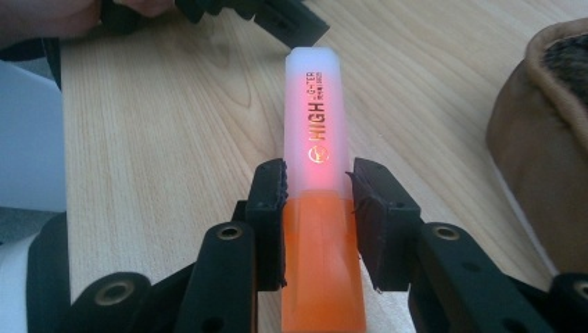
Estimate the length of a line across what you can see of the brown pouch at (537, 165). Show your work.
True size ≈ 8.5 cm
Edge pixels: (537, 33), (537, 246)
Apparent size = 246 − 33 = 213 px
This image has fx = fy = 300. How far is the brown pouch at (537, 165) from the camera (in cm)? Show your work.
Distance from the camera = focal length × true size ÷ apparent size = 300 × 8.5 ÷ 213 = 12.0 cm
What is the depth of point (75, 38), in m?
0.221
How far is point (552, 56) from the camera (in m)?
0.116
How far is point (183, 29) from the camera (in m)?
0.218
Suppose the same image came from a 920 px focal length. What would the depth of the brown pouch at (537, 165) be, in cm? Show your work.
Distance from the camera = focal length × true size ÷ apparent size = 920 × 8.5 ÷ 213 = 36.7 cm
